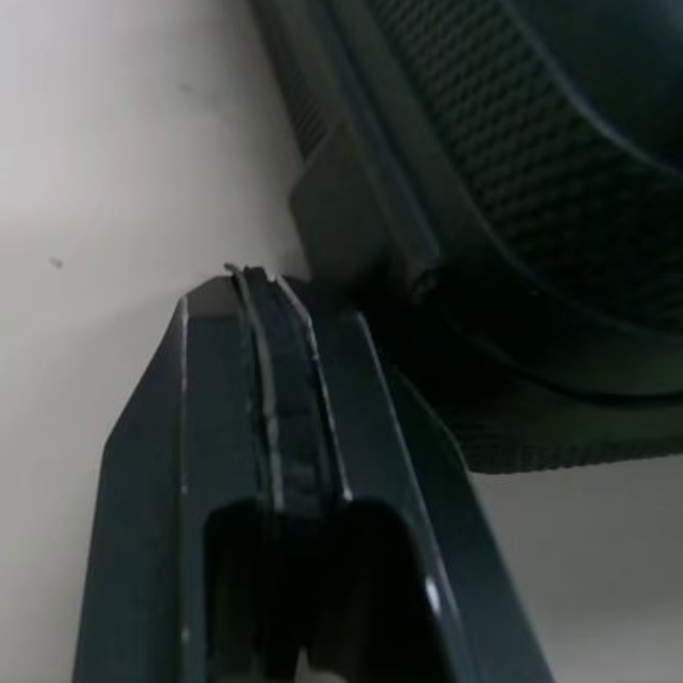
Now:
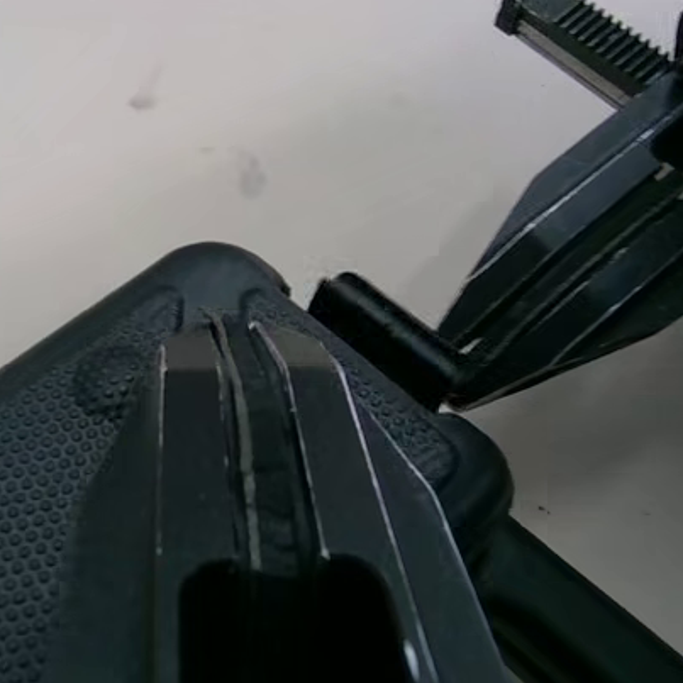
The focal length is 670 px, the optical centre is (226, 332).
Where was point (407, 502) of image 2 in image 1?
on the gripper
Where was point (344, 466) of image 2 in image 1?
on the gripper
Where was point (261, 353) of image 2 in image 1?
on the gripper
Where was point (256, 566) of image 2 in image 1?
on the gripper
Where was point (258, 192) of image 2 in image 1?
out of view
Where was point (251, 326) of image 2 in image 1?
on the gripper
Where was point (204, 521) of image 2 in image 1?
on the gripper
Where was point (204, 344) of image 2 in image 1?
on the gripper
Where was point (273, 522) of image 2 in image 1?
on the gripper
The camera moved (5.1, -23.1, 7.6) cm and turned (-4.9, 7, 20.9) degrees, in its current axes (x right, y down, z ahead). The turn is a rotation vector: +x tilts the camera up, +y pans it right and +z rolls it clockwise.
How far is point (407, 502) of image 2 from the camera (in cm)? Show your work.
Match in image 1: it moves with the camera, so can't triangulate
Depth ~ 6.2 cm
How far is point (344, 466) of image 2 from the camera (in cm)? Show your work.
Match in image 1: it moves with the camera, so can't triangulate
Depth ~ 6.3 cm
